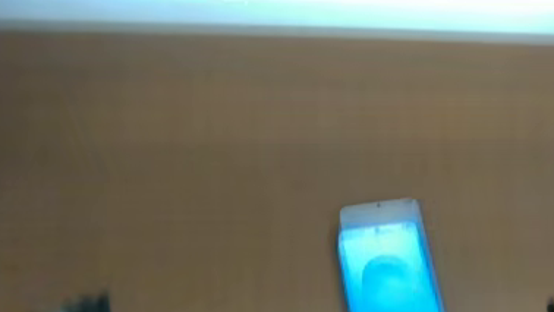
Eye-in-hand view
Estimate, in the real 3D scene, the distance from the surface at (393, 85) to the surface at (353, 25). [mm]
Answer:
About 91 millimeters, straight-line.
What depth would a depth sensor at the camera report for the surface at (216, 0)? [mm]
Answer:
515 millimeters.
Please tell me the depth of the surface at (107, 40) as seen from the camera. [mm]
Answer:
I'd say 518 millimeters.
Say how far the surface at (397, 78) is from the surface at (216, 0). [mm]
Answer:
It comes to 208 millimeters.
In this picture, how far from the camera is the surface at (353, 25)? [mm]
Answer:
The surface at (353, 25) sits about 529 millimeters away.
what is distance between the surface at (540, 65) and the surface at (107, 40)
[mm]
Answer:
approx 468 millimeters
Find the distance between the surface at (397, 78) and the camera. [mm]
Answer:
The camera is 493 millimeters from the surface at (397, 78).
